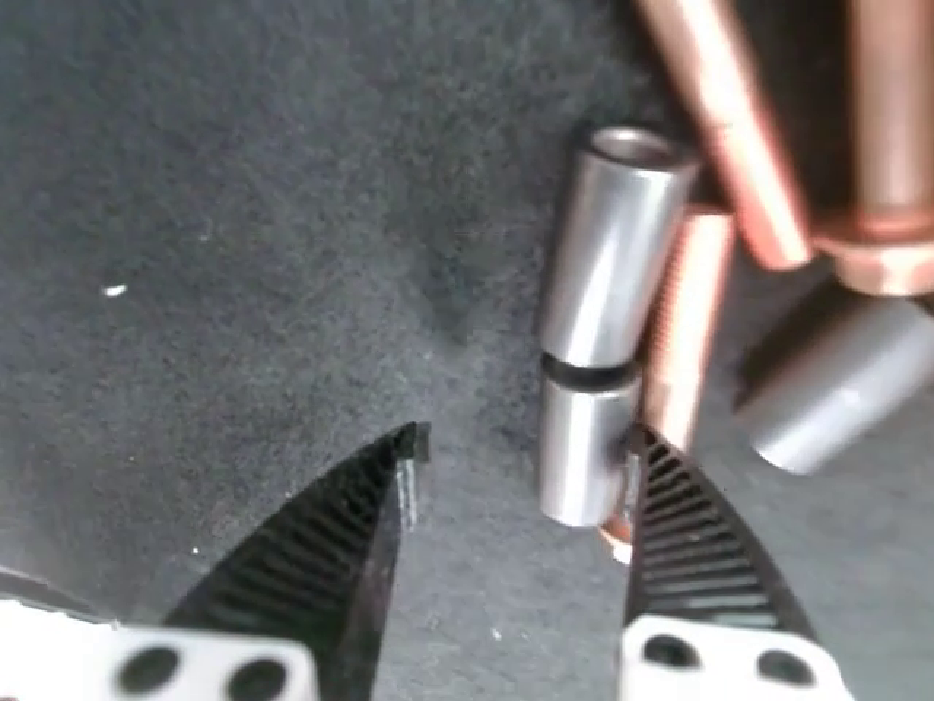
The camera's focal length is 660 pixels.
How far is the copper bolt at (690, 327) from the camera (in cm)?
11.7
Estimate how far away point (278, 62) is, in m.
0.108
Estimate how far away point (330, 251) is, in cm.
12.7
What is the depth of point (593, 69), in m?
0.103
